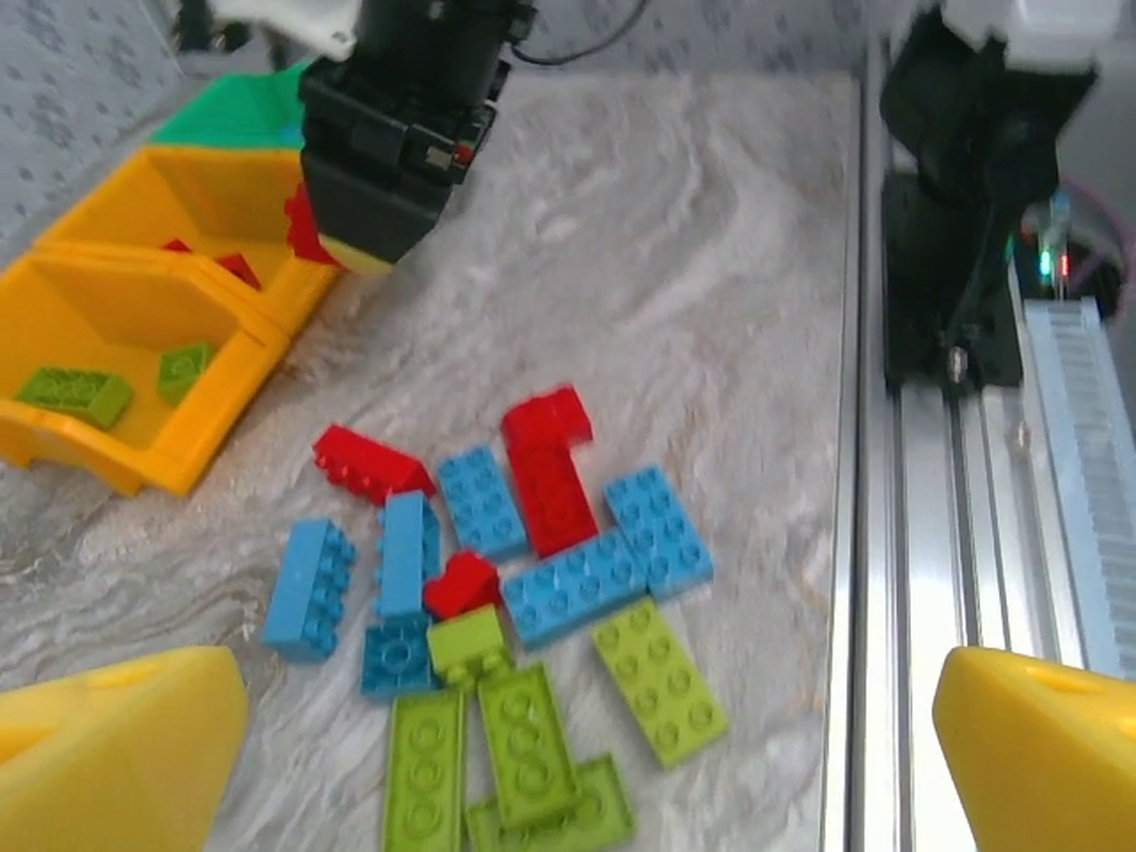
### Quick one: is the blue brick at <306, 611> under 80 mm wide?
yes

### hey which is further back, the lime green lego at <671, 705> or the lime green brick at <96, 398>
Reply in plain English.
The lime green brick is deeper.

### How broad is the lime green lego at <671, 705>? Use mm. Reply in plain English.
31 mm or so.

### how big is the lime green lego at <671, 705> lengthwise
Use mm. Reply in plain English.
around 64 mm

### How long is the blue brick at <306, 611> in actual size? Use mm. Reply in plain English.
I'd say 68 mm.

